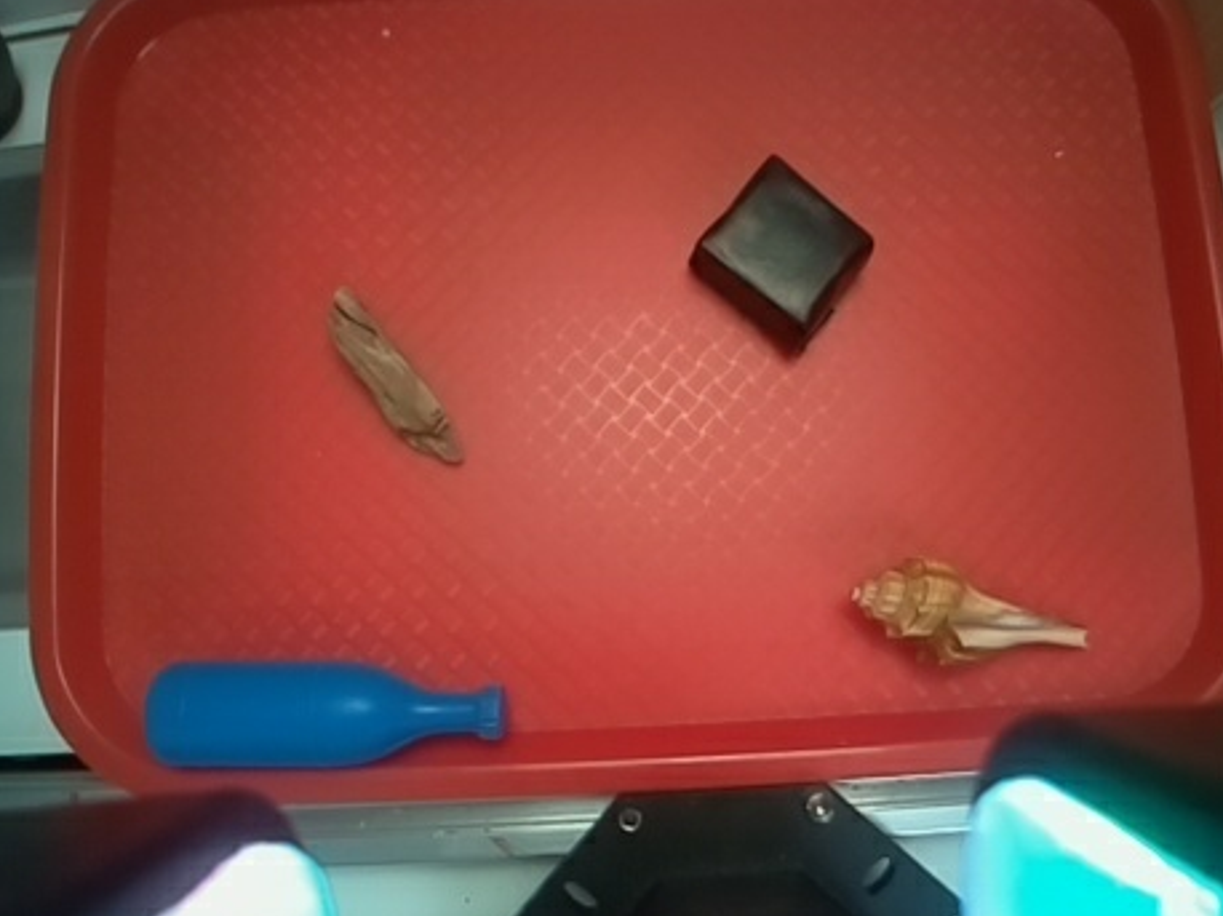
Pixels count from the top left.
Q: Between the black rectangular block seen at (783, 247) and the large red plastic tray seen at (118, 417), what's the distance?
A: 24.3 centimetres
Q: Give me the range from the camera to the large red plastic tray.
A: 30.7 centimetres
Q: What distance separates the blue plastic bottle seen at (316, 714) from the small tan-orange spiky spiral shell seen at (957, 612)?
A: 21.0 centimetres
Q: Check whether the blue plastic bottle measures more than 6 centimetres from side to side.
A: no
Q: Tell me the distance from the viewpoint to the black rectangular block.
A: 29.8 centimetres
